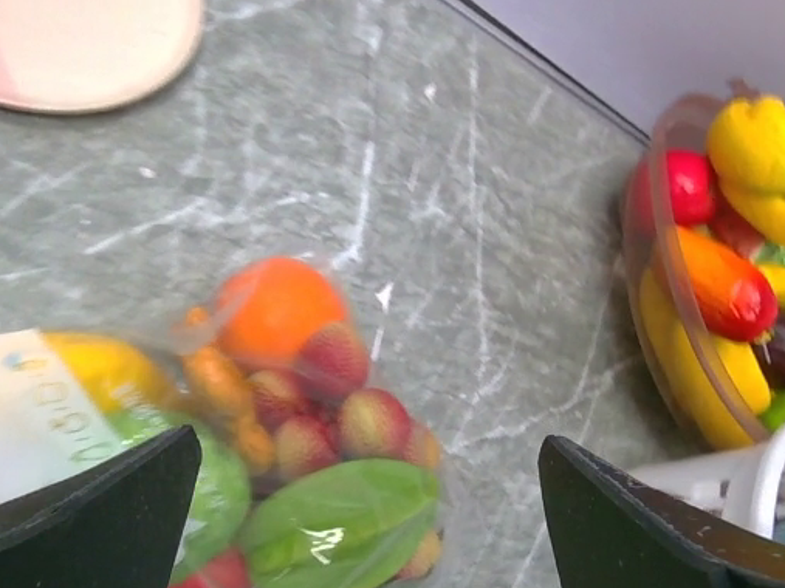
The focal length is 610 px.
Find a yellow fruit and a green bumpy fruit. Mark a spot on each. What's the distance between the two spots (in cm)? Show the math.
Yellow fruit: at (691, 386), depth ≈ 47.4 cm
Green bumpy fruit: at (336, 533), depth ≈ 26.8 cm
Gap in the image plane ≈ 26.7 cm
Depth gap = 47.4 - 26.8 = 20.6 cm
Total distance = sqrt(gap in the image plane^2 + depth gap^2) = sqrt(26.7^2 + 20.6^2) = 33.7 cm
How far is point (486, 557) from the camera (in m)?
0.444
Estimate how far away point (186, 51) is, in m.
0.393
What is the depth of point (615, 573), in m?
0.100
